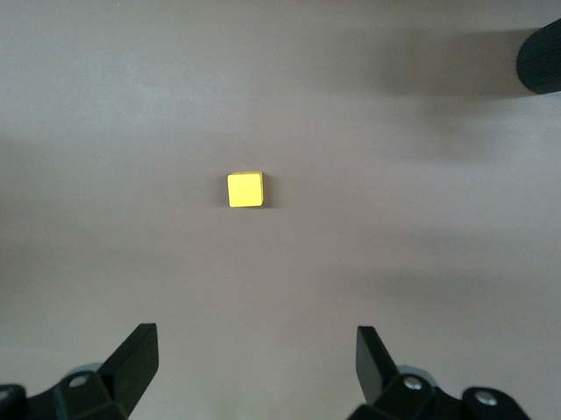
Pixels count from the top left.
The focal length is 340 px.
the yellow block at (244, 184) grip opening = 5.1 centimetres
